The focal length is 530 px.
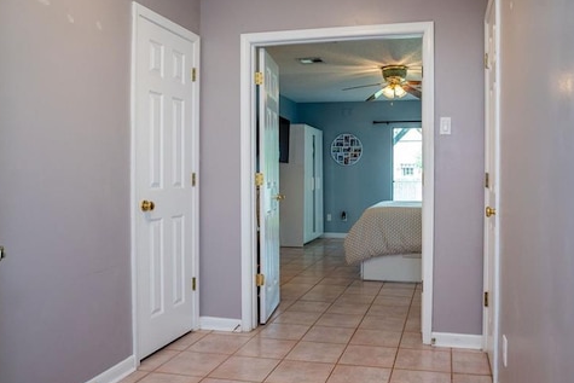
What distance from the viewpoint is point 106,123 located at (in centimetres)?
271

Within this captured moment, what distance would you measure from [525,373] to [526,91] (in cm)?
88

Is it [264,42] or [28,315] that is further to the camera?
[264,42]

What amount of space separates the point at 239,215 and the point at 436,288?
1393mm

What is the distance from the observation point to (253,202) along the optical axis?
366 centimetres

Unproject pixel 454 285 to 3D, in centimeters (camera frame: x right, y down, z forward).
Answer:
(106, 59, 329)

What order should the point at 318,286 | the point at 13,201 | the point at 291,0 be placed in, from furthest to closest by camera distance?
1. the point at 318,286
2. the point at 291,0
3. the point at 13,201

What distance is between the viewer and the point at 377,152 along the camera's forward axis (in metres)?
8.74

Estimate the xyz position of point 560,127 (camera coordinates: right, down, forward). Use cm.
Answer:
(61, -14, 115)

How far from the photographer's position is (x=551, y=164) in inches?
48.9

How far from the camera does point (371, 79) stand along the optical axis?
22.5 feet

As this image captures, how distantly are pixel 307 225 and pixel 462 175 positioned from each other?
16.2ft

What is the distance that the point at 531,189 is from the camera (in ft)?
5.01

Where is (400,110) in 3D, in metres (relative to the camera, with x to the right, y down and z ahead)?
(1.87, -1.33, 8.60)

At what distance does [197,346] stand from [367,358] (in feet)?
3.53

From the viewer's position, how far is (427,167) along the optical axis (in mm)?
3310

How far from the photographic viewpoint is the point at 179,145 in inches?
135

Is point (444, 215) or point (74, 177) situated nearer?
point (74, 177)

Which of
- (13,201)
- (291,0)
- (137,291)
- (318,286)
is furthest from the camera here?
(318,286)

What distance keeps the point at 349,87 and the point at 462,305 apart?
4709 millimetres

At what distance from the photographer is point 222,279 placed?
3698mm

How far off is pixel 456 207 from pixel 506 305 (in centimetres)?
125

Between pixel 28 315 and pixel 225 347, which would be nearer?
pixel 28 315
